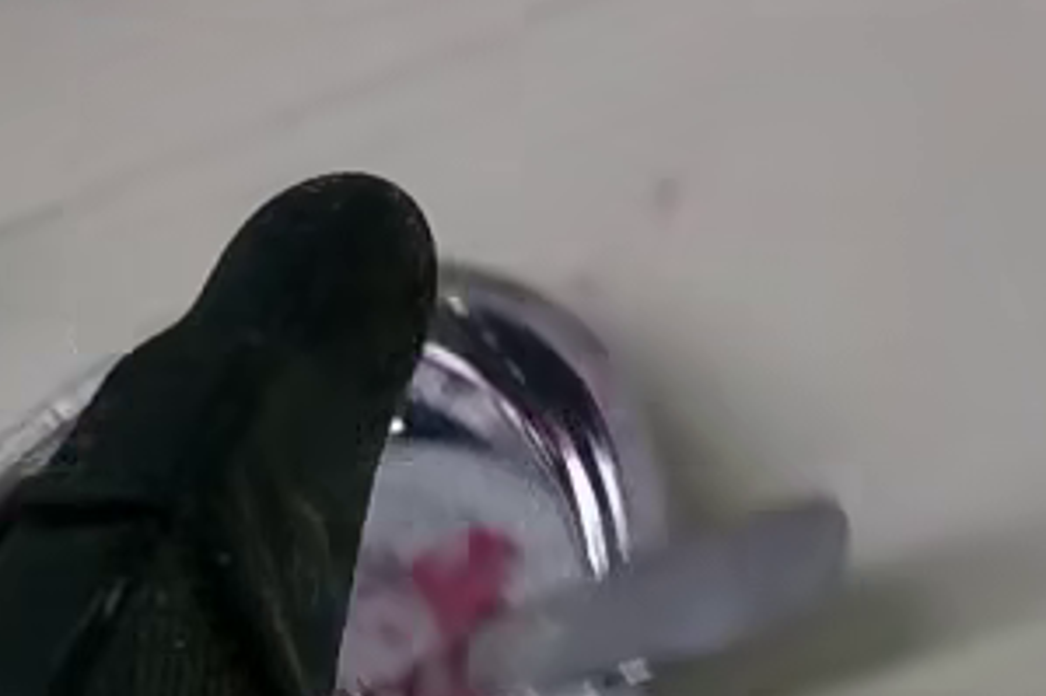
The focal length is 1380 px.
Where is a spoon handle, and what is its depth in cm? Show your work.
Position in the image: (676, 592)
Endpoints: (483, 679), (847, 533)
Size in pixels = √((847 − 483)² + (679 − 533)²) = 392 px
Real size ≈ 4.5 cm
Distance = focal length × real size / size in pixels = 1380 × 4.5 / 392 = 15.8 cm
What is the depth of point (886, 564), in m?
0.171
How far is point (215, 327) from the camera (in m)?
0.080
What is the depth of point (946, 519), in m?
0.173
